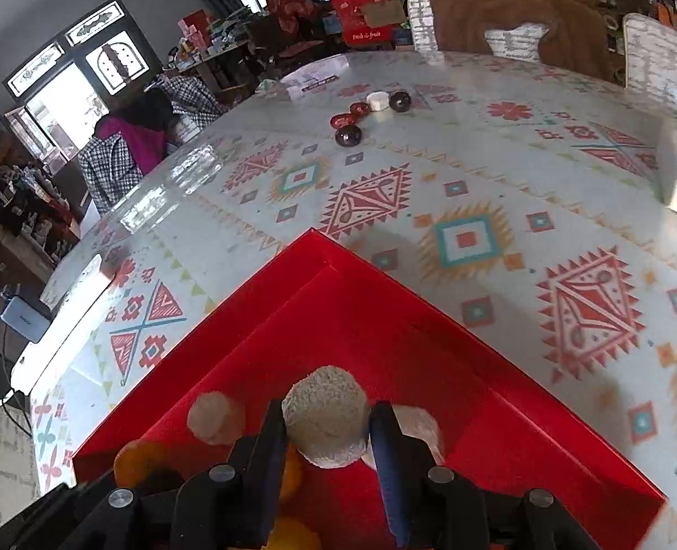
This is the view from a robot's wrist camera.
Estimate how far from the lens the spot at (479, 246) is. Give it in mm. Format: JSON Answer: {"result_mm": 207}
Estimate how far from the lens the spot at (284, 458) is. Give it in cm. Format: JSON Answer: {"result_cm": 9.1}
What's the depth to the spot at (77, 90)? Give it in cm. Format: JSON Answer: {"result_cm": 309.1}
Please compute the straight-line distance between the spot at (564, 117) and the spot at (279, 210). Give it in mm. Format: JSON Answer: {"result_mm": 320}
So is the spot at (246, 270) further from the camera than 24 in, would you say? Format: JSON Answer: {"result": false}
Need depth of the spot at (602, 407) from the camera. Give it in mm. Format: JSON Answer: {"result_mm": 120}
